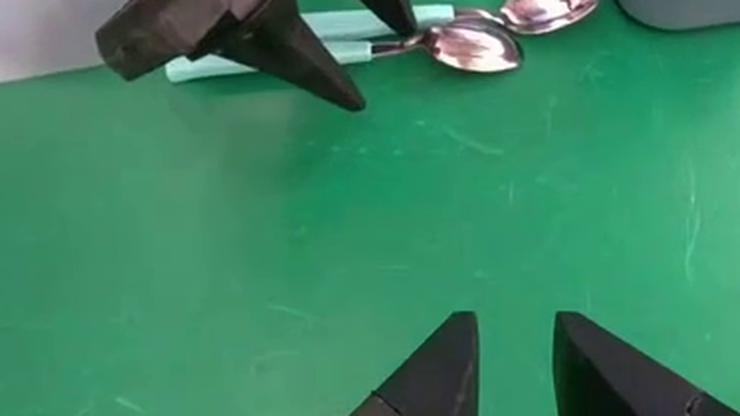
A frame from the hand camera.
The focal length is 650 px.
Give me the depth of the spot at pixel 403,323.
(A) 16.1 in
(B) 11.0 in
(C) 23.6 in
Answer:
B
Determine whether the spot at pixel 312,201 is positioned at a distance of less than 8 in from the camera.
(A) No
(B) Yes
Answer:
A
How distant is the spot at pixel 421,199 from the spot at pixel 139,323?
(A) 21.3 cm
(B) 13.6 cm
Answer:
B
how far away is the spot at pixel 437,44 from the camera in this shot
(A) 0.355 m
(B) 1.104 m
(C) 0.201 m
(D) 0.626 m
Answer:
A
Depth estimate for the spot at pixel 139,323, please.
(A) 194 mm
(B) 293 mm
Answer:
B
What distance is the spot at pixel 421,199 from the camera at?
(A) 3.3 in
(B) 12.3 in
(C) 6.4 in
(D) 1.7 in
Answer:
B
